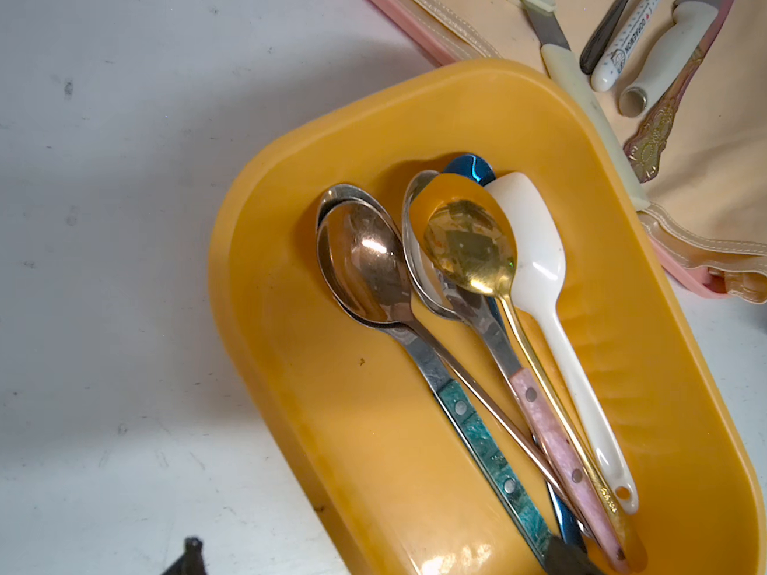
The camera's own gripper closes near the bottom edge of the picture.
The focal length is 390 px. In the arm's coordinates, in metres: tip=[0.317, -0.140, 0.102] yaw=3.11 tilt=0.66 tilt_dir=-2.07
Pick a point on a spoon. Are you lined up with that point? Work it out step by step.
Spoon: pixel (459, 224)
Going straight down, the gripper lands at: (346, 523)
Error right in the image ≈ 0.053 m
Error up in the image ≈ 0.103 m
Image right, in the arm's axes = (cos(yaw), sin(yaw)) = (cos(3.11), sin(3.11)) = (-1.000, 0.032)
Image up, in the arm's axes = (-sin(yaw), cos(yaw)) = (-0.032, -1.000)
Move = error right × image right + error up × image up = 0.053 × (-1.000, 0.032) + 0.103 × (-0.032, -1.000) = (-0.056, -0.101) m
Target = tip + move = (0.317, -0.140) + (-0.056, -0.101) = (0.261, -0.241) m
Length of the move = √((-0.056)² + (-0.101)²) = 0.115 m
Lined up (within 0.02 m)? 0.115 ≥ 0.02, so no
